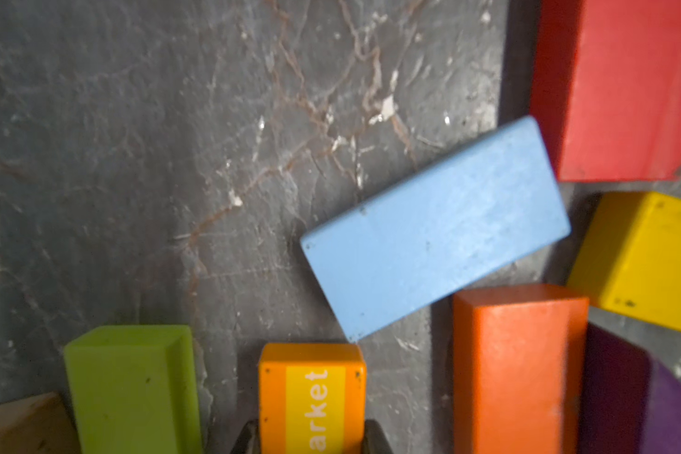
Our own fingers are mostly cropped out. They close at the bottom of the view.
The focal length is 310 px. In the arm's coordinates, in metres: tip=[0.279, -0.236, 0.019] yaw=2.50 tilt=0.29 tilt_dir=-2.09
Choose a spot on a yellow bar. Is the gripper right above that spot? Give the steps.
Yellow bar: at (663, 262)
Spot straight below the gripper: (312, 441)
Gap right in the image ≈ 0.086 m
Gap up in the image ≈ 0.053 m
Image right, in the arm's axes = (cos(yaw), sin(yaw)) = (cos(2.50), sin(2.50)) = (-0.801, 0.598)
Image up, in the arm's axes = (-sin(yaw), cos(yaw)) = (-0.598, -0.801)
Move = gap right · image right + gap up · image up = 0.086 · (-0.801, 0.598) + 0.053 · (-0.598, -0.801) = (-0.101, 0.009) m
New position = tip + move = (0.279, -0.236) + (-0.101, 0.009) = (0.178, -0.227) m
Distance to move = √((-0.101)² + 0.009²) = 0.101 m
Lined up (within 0.02 m)? 0.101 ≥ 0.02, so no
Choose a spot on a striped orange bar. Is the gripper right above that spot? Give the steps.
Striped orange bar: at (312, 389)
Spot straight below the gripper: (312, 441)
Gap right in the image ≈ 0.001 m
Gap up in the image ≈ 0.022 m
Image right, in the arm's axes = (cos(yaw), sin(yaw)) = (cos(2.50), sin(2.50)) = (-0.801, 0.598)
Image up, in the arm's axes = (-sin(yaw), cos(yaw)) = (-0.598, -0.801)
Move = gap right · image right + gap up · image up = 0.001 · (-0.801, 0.598) + 0.022 · (-0.598, -0.801) = (-0.014, -0.017) m
New position = tip + move = (0.279, -0.236) + (-0.014, -0.017) = (0.265, -0.253) m
Distance to move = √((-0.014)² + (-0.017)²) = 0.022 m
Lined up (within 0.02 m)? 0.022 ≥ 0.02, so no
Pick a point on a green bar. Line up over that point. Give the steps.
Green bar: at (128, 364)
Spot straight below the gripper: (312, 441)
Gap right in the image ≈ -0.050 m
Gap up in the image ≈ 0.026 m
Image right, in the arm's axes = (cos(yaw), sin(yaw)) = (cos(2.50), sin(2.50)) = (-0.801, 0.598)
Image up, in the arm's axes = (-sin(yaw), cos(yaw)) = (-0.598, -0.801)
Move = gap right · image right + gap up · image up = -0.050 · (-0.801, 0.598) + 0.026 · (-0.598, -0.801) = (0.025, -0.051) m
New position = tip + move = (0.279, -0.236) + (0.025, -0.051) = (0.304, -0.287) m
Distance to move = √(0.025² + (-0.051)²) = 0.057 m
Lined up to begin with (within 0.02 m)? 0.057 ≥ 0.02, so no
